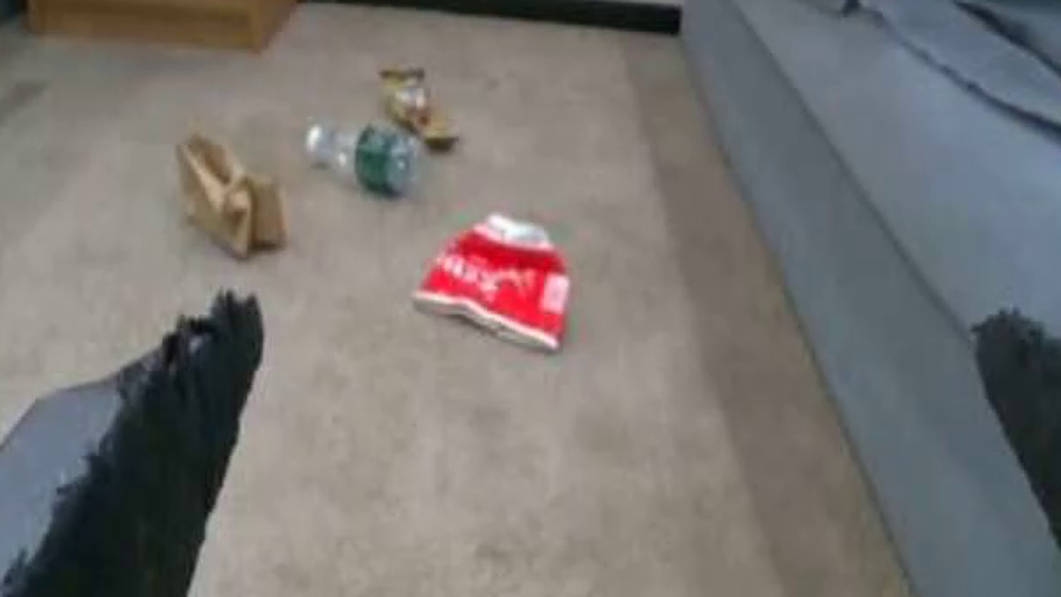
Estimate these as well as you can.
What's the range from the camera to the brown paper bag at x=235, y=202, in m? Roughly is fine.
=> about 0.97 m
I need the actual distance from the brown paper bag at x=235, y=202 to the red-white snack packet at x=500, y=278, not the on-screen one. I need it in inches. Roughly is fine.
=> about 12 in
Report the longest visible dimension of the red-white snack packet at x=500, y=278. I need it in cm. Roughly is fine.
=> about 15 cm
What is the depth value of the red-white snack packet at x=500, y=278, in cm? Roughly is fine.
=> about 94 cm
